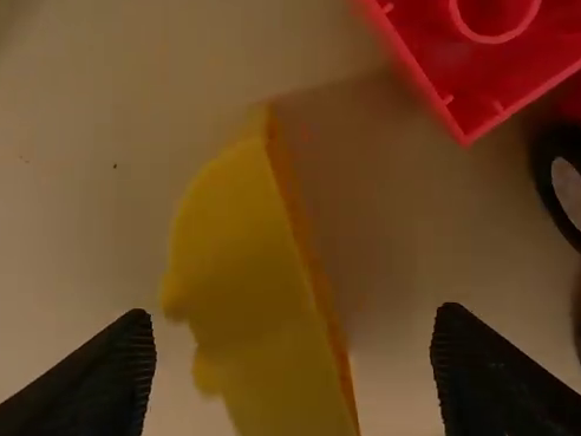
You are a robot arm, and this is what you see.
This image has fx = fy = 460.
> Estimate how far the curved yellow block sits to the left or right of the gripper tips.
0.008 meters to the left, roughly.
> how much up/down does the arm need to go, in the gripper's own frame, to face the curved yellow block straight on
0.029 meters up relative to the gripper axis.
